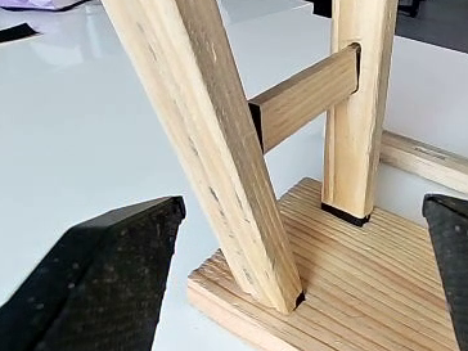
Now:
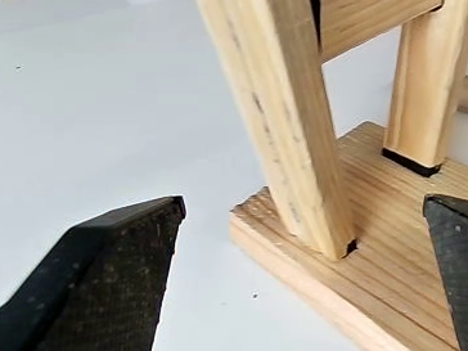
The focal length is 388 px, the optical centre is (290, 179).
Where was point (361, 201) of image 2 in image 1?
[305, 253]
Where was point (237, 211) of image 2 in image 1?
[194, 276]
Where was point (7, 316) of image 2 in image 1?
on the gripper
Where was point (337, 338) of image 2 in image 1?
out of view
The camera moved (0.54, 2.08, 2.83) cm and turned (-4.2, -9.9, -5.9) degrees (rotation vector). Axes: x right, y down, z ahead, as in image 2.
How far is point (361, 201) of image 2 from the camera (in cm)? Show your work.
In image 1: (305, 253)
Lens distortion: small
With the camera's turn undone = (305, 253) rotated by (4.2, 9.9, 5.9) degrees = (366, 230)
Disparity in y = 230 − 201 = 29 px
Pixels from centre = 230 − 179 = 51 px
Depth = (focal length × move down − pixels from centre × move ahead) ÷ disparity = (388 × 2.08 − 51 × 2.83) ÷ 29 = (807.04 − 144.33) ÷ 29 = 662.71 ÷ 29 = 22.9 cm
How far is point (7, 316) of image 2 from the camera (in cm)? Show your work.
In image 1: it moves with the camera, so can't triangulate
Estimated depth ≈ 5.4 cm
